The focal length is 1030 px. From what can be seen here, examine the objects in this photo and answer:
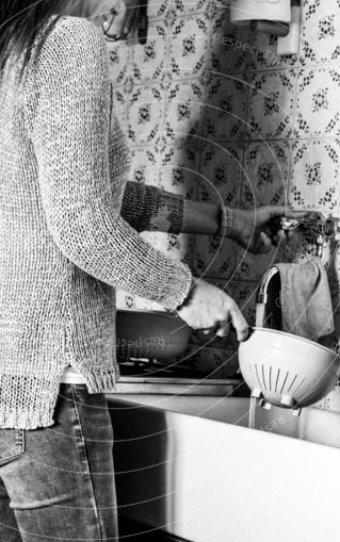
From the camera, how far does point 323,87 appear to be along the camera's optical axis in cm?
142

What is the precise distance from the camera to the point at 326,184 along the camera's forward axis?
1.41m

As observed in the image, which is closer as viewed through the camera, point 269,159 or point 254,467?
point 254,467

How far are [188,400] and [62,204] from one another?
1.84ft

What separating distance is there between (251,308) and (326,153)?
27cm

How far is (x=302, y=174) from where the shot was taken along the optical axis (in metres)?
1.45

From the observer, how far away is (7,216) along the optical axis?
94 cm

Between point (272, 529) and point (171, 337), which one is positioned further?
point (171, 337)

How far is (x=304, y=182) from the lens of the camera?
1442 millimetres

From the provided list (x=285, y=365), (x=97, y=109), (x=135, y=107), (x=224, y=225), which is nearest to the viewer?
(x=97, y=109)

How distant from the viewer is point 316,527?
3.13 feet

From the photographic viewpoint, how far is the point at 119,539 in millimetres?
1178

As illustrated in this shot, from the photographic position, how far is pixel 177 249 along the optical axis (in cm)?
167

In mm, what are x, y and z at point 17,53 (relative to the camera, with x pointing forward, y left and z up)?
(939, 140, 199)

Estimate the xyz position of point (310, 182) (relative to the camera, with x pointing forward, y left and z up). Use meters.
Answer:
(1.43, -0.20, 0.12)

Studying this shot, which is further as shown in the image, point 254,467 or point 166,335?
point 166,335

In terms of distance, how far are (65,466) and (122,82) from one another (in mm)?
972

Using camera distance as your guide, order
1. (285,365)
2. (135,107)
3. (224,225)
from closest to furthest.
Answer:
(285,365), (224,225), (135,107)

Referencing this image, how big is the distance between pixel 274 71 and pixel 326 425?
1.69ft

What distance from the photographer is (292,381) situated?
118 cm

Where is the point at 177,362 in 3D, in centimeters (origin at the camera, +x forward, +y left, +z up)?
(154, -1, -14)

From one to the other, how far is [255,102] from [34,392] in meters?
0.74

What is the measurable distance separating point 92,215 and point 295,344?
1.16ft
